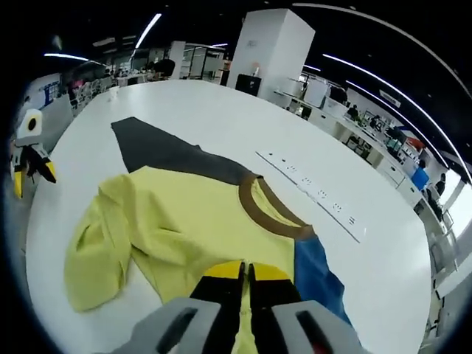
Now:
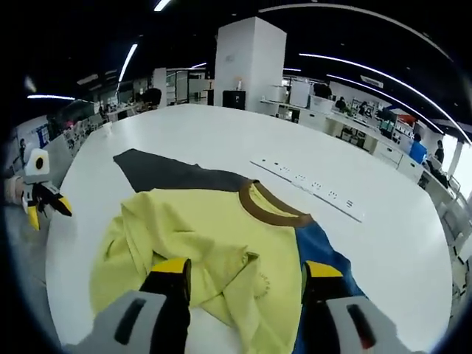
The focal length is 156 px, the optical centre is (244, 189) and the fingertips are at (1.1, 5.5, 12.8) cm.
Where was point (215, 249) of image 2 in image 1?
[204, 254]
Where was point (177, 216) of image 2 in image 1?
[163, 210]
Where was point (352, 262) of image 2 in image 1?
[345, 287]
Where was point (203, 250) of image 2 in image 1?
[190, 253]
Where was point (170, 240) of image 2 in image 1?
[152, 236]
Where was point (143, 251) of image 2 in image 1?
[119, 246]
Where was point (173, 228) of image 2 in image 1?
[157, 223]
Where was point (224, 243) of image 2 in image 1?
[214, 248]
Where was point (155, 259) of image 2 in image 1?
[136, 255]
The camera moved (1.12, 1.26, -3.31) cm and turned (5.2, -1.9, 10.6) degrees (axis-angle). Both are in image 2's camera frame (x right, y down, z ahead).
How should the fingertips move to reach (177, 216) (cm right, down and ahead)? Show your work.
In image 1: (163, 210)
Lens distortion: small
Corrected for the turn = (163, 210) rotated by (-5.2, 1.9, -10.6) degrees = (174, 238)
Disparity in y = 238 - 216 = 22 px
Pixels from centre = 238 - 189 = 49 px
Depth = (focal length * move down - pixels from centre * move ahead) / disparity = (156 * 1.26 - 49 * (-3.31)) / 22 = (196.56 - (-162.19)) / 22 = 358.75 / 22 = 16.3 cm
Right of the camera ~ -7.5 cm
Down from the camera ~ 3.1 cm
Offset = (right, down, depth) - fingertips = (-7.5, 3.1, 16.3) - (1.1, 5.5, 12.8) = (-8.6, -2.4, 3.5) cm
Between the fingers? no
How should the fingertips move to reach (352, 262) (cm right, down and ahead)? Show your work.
In image 1: (345, 287)
Lens distortion: too large to triangulate
Depth ~ 17.0 cm
Right of the camera ~ 16.0 cm
Down from the camera ~ 10.9 cm
Offset = (right, down, depth) - fingertips = (16.0, 10.9, 17.0) - (1.1, 5.5, 12.8) = (14.9, 5.4, 4.2) cm
Between the fingers? no
